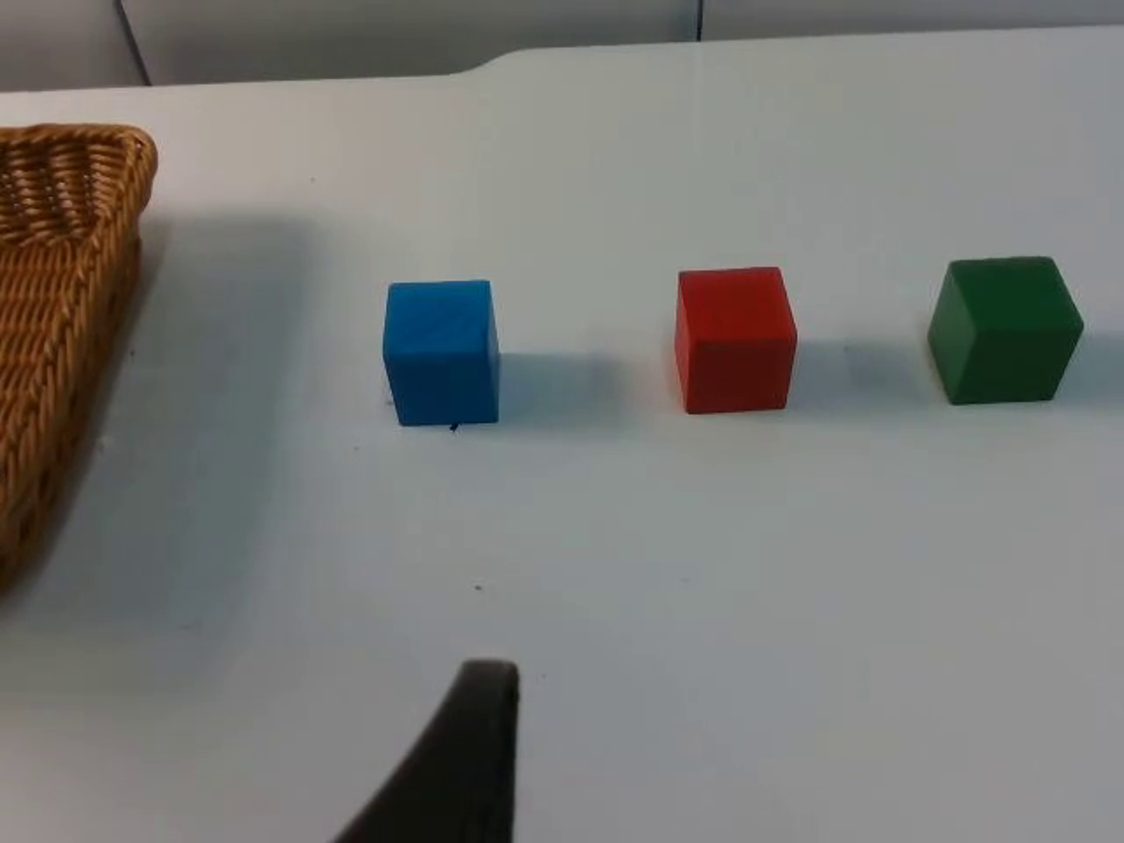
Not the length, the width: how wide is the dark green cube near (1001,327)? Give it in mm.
That'd be about 74 mm.
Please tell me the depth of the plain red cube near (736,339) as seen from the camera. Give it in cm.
Around 49.1 cm.
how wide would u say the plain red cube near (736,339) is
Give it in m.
Maybe 0.059 m.
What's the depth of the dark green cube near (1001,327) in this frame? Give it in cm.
Roughly 48.8 cm.
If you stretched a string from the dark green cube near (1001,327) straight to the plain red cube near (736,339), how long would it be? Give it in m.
Somewhere around 0.119 m.
